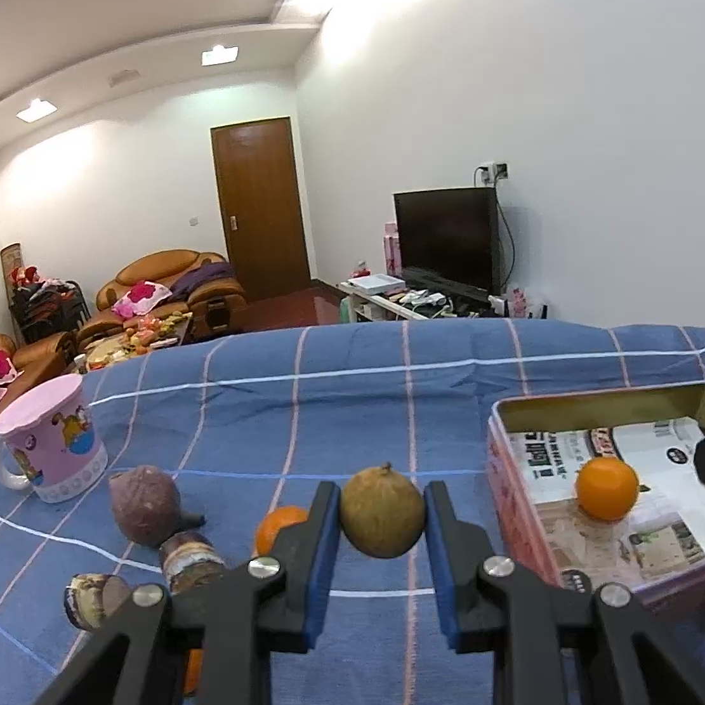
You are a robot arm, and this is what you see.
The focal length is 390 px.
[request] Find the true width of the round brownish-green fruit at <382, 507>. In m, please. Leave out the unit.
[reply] 0.027
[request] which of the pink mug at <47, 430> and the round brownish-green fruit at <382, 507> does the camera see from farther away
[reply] pink mug
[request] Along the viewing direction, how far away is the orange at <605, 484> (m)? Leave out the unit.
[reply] 0.185
